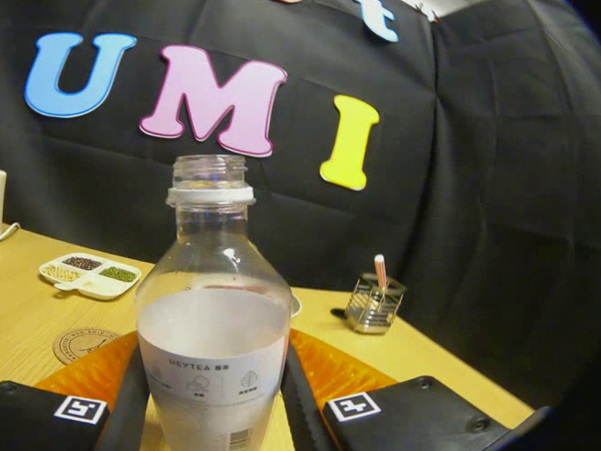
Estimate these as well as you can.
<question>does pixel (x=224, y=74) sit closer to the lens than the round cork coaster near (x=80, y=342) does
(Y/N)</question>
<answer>N</answer>
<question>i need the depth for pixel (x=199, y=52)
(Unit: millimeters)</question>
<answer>628 millimeters</answer>
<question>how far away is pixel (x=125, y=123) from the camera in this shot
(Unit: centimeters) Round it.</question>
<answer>59 centimeters</answer>
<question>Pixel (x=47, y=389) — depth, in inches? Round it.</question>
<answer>2 inches</answer>
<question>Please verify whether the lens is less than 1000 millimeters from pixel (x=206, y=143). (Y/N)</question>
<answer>Y</answer>
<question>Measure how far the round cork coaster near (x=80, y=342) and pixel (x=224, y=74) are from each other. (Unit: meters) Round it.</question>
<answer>0.74 meters</answer>
